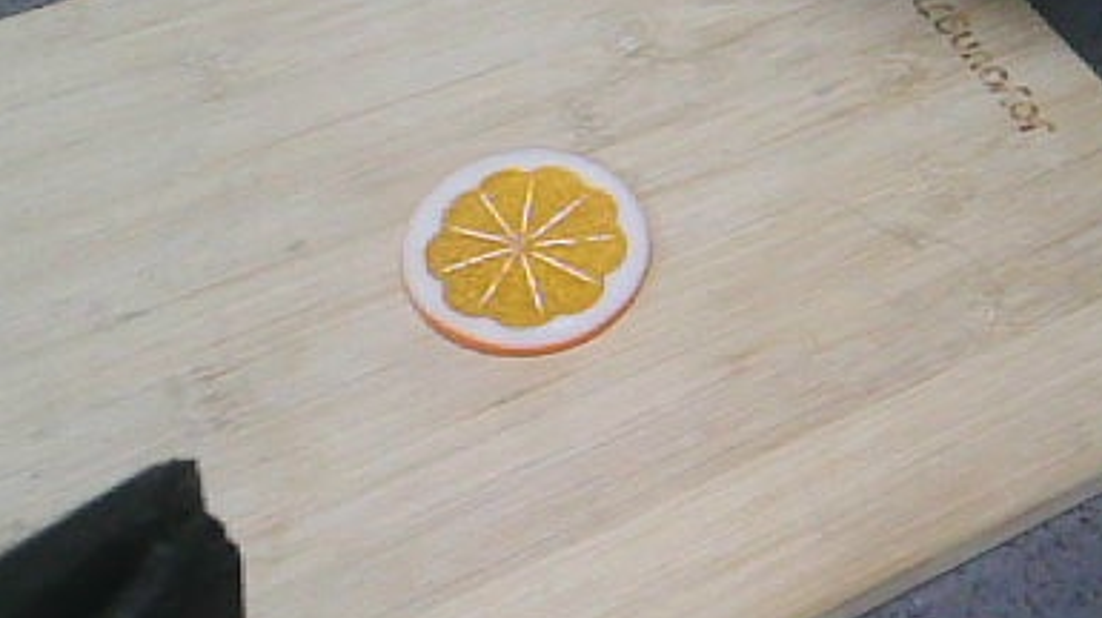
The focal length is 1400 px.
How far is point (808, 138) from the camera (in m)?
0.356
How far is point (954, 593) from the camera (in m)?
0.295
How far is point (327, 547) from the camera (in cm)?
28.5
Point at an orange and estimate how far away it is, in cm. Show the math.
Location: (522, 258)
Opposite edges: (402, 251), (648, 251)
Size in the image = 648 − 402 = 246 px
True size ≈ 5.7 cm
Distance from the camera = focal length × true size / size in the image = 1400 × 5.7 / 246 = 32.4 cm
